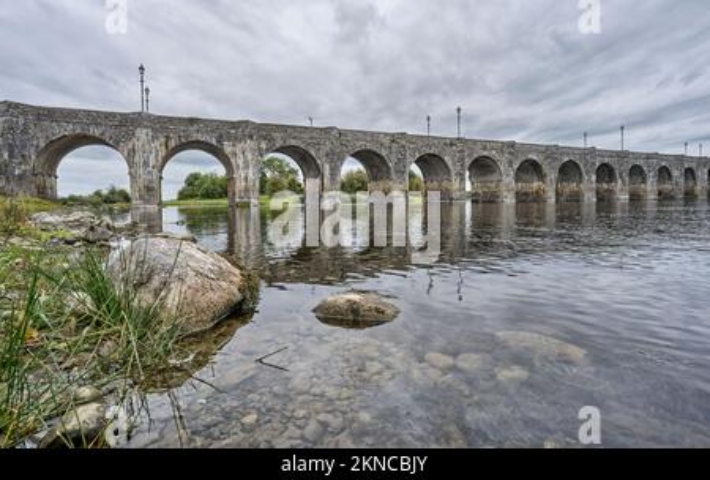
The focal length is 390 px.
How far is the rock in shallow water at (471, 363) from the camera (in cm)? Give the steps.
Edges: (455, 362), (484, 362)
Real size ~ 27.6 cm
Size in pixels = 484 - 455 = 29 px
Depth = focal length * real size / size in pixels = 390 * 27.6 / 29 = 371.2 cm
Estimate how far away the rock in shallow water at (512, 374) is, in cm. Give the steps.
Edges: (496, 374), (529, 373)
Real size ~ 29.2 cm
Size in pixels = sqrt((529 - 496)**2 + (374 - 373)**2) = 33 px
Depth = focal length * real size / size in pixels = 390 * 29.2 / 33 = 345.1 cm
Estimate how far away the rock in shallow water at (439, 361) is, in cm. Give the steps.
Edges: (424, 357), (454, 363)
Real size ~ 29.7 cm
Size in pixels = sqrt((454 - 424)**2 + (363 - 357)**2) = 31 px
Depth = focal length * real size / size in pixels = 390 * 29.7 / 31 = 373.6 cm
